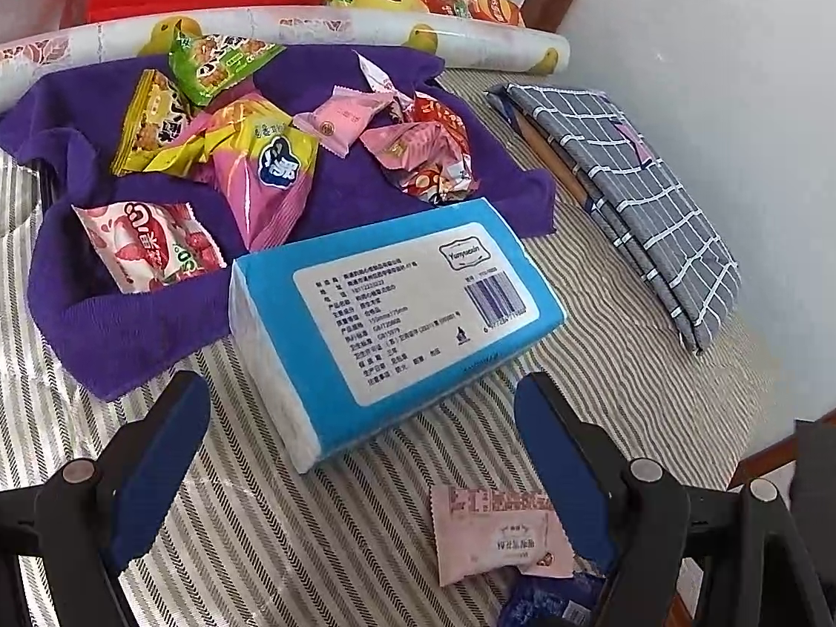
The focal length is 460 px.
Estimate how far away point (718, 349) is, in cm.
36.2
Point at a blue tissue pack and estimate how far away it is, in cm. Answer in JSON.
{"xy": [356, 328], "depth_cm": 18.6}
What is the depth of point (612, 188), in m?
0.383
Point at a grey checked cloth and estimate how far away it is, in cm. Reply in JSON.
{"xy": [640, 204], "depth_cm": 40.8}
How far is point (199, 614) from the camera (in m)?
0.141
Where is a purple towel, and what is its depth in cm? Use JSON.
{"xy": [113, 341], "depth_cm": 17.7}
